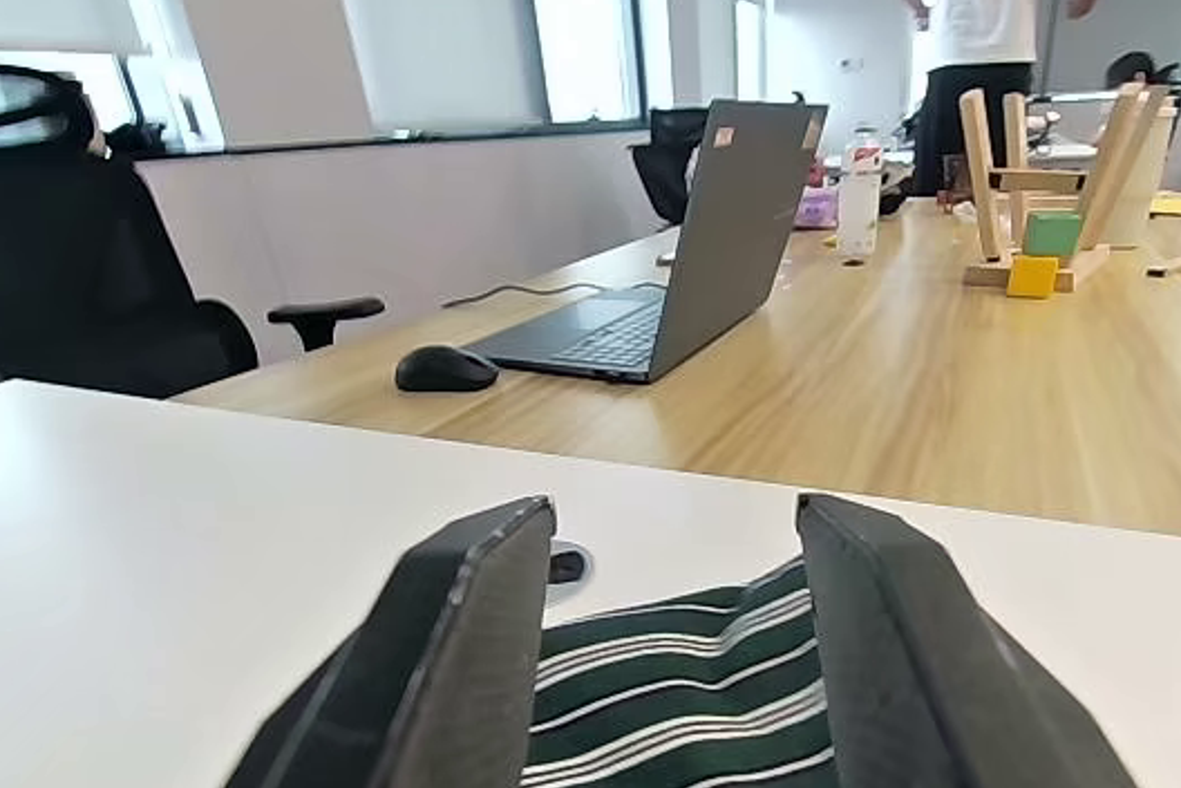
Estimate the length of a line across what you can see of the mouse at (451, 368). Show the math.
True size ≈ 9.0 cm
Opposite edges: (397, 368), (497, 368)
Apparent size = 497 - 397 = 100 px
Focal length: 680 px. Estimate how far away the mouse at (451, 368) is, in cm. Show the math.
Depth = focal length * true size / apparent size = 680 * 9.0 / 100 = 61.2 cm
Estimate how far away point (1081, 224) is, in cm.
76.9
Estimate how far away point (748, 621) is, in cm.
23.1
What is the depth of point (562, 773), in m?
0.212
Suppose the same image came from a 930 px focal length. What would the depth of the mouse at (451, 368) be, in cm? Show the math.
Depth = focal length * true size / apparent size = 930 * 9.0 / 100 = 83.7 cm
